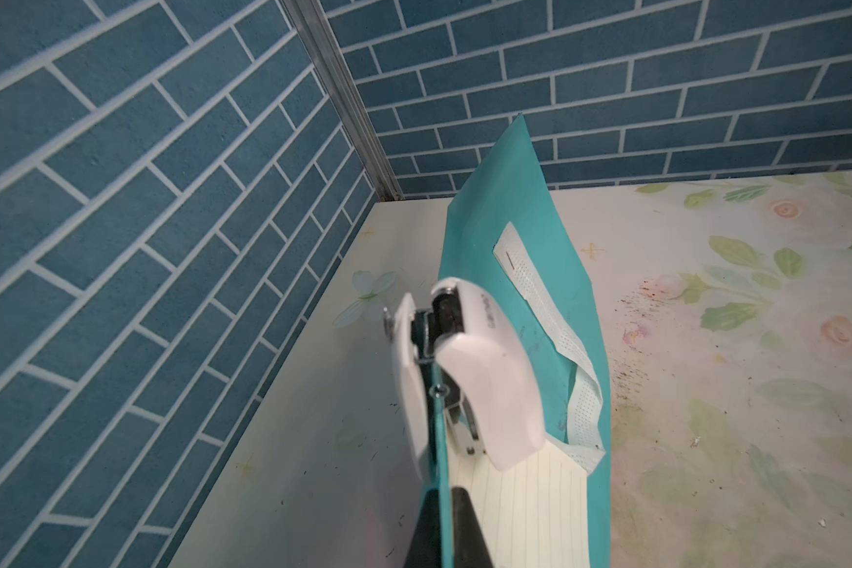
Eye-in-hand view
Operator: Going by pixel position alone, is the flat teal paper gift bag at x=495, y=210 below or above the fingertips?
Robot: above
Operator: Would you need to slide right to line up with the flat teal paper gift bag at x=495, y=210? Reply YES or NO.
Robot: YES
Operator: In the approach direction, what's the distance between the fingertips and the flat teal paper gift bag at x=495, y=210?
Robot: about 12.1 centimetres
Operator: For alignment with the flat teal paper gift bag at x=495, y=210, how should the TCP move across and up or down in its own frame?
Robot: 2.7 centimetres to the right / 5.1 centimetres up
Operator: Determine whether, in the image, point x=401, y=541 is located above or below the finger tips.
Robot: below
